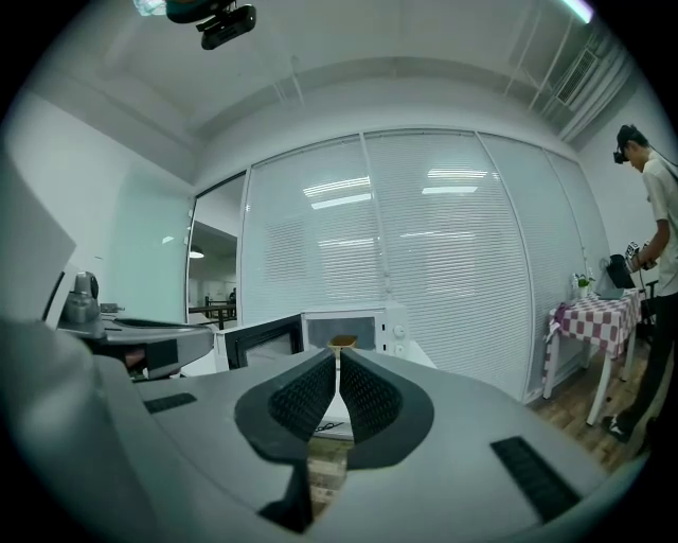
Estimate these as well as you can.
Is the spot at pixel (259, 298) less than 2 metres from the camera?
Yes.

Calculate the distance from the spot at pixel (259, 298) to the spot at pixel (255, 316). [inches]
6 inches.

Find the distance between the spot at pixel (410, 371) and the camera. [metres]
0.07 metres.

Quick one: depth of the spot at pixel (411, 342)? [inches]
33 inches.

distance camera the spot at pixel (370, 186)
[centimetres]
106 centimetres.

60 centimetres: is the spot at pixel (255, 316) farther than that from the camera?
Yes.

